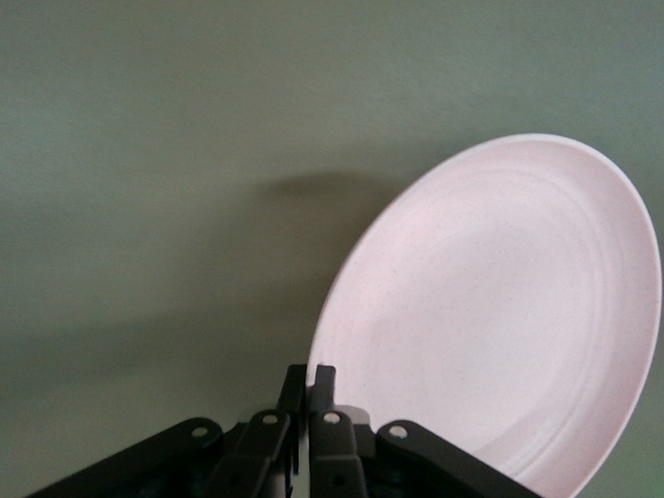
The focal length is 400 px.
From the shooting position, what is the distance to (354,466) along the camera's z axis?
9.0cm

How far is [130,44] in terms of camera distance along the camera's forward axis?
0.725 ft

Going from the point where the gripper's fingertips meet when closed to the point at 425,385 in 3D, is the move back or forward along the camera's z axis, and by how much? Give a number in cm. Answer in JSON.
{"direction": "forward", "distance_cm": 3.8}

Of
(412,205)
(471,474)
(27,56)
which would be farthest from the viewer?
(27,56)

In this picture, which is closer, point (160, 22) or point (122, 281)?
point (160, 22)

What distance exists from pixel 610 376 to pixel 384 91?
0.709 ft

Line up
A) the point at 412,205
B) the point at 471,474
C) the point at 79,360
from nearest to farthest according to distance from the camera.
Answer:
the point at 471,474, the point at 412,205, the point at 79,360

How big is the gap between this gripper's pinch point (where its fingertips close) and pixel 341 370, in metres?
0.02

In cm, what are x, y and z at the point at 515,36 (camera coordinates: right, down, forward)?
(12.3, -14.9, 27.4)

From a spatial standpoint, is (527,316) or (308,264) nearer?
(527,316)

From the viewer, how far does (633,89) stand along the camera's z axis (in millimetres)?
303

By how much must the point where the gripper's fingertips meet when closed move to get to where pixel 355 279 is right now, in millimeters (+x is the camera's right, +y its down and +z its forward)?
(19, -51, 12)

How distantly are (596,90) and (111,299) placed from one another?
367 millimetres

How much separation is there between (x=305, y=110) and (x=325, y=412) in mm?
190

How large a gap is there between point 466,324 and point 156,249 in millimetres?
187

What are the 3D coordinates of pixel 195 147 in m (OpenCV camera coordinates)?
(-0.084, -0.064, 0.241)

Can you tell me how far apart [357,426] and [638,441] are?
363 millimetres

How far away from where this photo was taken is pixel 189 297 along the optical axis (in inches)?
10.23

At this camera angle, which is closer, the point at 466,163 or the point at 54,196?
the point at 466,163

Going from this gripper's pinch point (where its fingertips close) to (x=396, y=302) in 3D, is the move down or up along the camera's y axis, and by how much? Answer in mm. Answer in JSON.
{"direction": "up", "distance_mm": 39}

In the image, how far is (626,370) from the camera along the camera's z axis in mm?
222

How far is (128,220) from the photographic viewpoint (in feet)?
0.79

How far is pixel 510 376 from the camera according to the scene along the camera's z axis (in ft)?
0.72

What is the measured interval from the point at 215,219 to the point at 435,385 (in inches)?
6.37

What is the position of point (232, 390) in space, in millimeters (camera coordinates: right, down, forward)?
(-72, 96, 282)

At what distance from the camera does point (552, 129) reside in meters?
0.29

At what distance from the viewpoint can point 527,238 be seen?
0.20 meters
